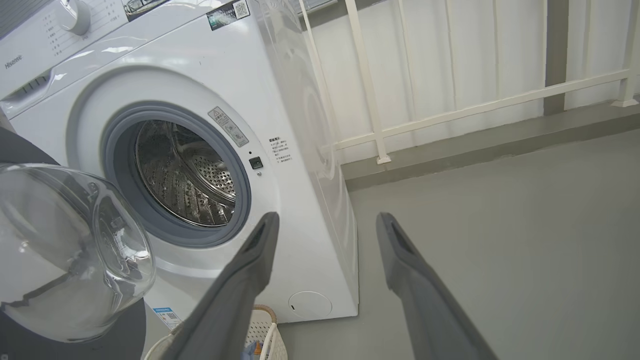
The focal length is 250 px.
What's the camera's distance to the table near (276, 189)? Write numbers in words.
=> Not in the image.
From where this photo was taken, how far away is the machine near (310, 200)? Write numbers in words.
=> Forty-five centimetres.
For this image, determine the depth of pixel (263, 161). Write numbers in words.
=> Forty-five centimetres.
